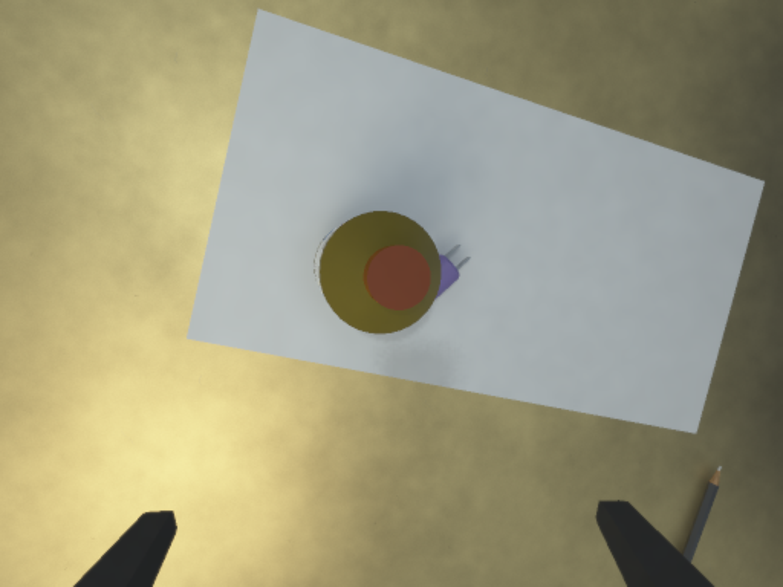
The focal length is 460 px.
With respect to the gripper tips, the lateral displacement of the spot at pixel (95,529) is 21.3 cm to the left.
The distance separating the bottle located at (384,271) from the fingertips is 13.0 cm.
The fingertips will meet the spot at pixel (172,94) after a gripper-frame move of 14.7 cm to the left, 8.9 cm up and 28.2 cm forward.
